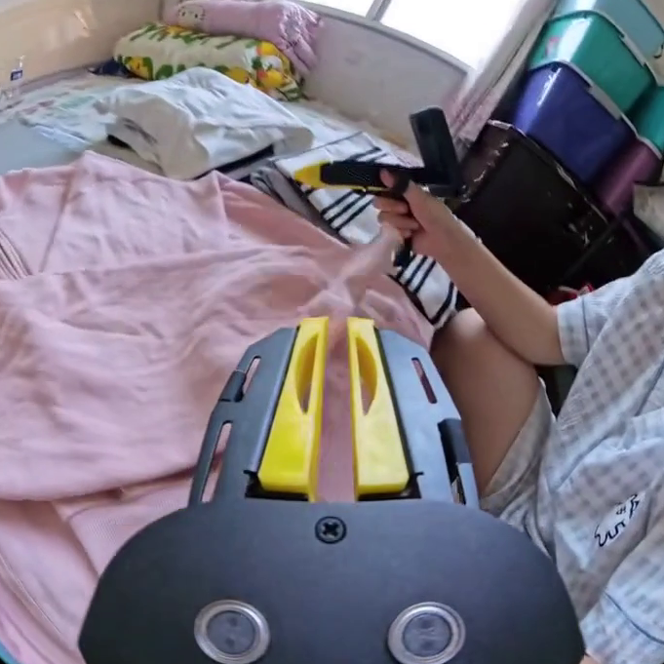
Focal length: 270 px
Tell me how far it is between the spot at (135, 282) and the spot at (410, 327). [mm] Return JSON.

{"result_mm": 366}

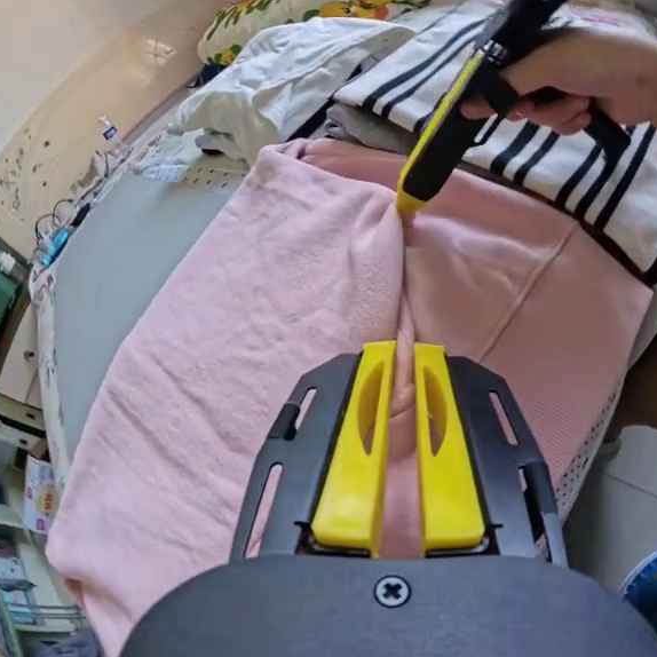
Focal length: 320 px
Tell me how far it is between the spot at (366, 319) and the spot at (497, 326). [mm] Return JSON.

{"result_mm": 91}

